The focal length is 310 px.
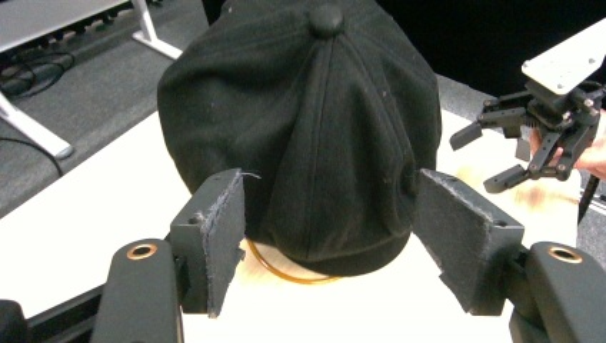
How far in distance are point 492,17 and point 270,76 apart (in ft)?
3.920

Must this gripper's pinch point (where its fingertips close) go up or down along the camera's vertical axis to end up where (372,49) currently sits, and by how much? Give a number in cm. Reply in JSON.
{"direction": "up", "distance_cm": 7.6}

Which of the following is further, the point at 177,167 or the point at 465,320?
the point at 465,320

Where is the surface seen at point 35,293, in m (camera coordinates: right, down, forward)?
(-0.279, 0.127, 0.321)

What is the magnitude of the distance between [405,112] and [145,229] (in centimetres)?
32.5

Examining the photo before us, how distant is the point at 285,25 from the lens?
181mm

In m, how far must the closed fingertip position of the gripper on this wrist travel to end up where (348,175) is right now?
0.070

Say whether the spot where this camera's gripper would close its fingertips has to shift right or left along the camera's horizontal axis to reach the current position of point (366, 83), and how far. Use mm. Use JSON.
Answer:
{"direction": "right", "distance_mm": 25}

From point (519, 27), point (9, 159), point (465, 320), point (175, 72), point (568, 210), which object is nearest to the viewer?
point (175, 72)

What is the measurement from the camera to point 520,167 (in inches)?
12.74

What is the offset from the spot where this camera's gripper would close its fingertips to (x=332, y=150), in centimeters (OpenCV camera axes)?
(0.7, -1.9, 6.3)

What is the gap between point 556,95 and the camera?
0.290 m

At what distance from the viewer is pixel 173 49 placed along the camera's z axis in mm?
1705

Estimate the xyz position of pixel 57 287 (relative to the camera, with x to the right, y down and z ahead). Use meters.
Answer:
(-0.259, 0.123, 0.325)

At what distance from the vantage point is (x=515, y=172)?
324 millimetres

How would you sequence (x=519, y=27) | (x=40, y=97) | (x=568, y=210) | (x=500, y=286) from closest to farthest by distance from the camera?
(x=500, y=286) < (x=568, y=210) < (x=519, y=27) < (x=40, y=97)

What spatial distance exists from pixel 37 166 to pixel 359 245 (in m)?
1.469

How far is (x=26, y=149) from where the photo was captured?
125.8 cm

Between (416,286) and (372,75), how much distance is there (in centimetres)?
27.0

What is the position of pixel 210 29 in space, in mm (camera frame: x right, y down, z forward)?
(-62, -96, 208)

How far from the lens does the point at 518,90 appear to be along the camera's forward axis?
1145 millimetres

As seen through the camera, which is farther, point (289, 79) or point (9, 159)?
point (9, 159)

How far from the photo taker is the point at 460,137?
378 millimetres

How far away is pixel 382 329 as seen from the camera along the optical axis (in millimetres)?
321

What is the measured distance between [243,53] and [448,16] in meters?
1.220

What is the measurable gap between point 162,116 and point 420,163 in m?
0.188

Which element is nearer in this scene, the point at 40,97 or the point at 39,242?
the point at 39,242
